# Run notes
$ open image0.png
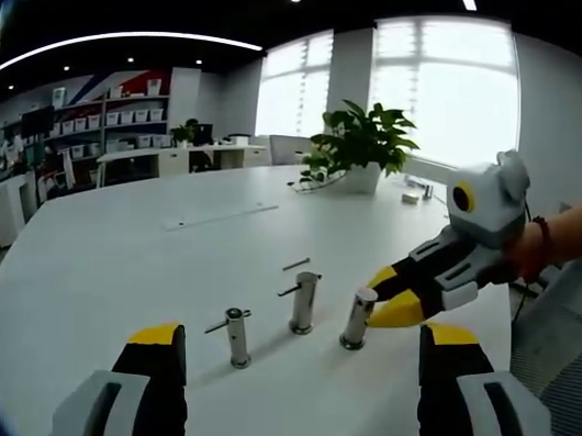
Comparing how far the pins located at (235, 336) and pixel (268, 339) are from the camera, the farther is pixel (268, 339).
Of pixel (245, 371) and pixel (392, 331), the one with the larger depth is pixel (392, 331).
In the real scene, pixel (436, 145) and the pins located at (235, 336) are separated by 254.9cm, point to point.
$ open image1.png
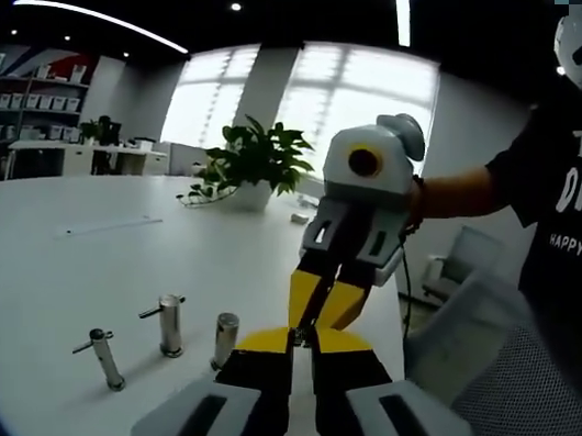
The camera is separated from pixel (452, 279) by 168.8cm.
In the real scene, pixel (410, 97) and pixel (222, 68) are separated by 293.3cm, point to point.
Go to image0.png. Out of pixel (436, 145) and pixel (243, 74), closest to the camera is pixel (436, 145).
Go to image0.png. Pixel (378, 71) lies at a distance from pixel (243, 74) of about 350.2cm.
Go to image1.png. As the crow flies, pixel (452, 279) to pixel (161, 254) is 220.8cm.
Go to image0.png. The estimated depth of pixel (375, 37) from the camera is 215.2cm.
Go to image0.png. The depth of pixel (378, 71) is 228.7cm.
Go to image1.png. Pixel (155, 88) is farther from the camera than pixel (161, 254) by 358.7cm.
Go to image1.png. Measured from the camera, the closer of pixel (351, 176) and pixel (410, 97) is pixel (351, 176).
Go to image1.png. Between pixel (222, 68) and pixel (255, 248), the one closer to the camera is pixel (255, 248).
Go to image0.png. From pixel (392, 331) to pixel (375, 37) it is 323.6cm.
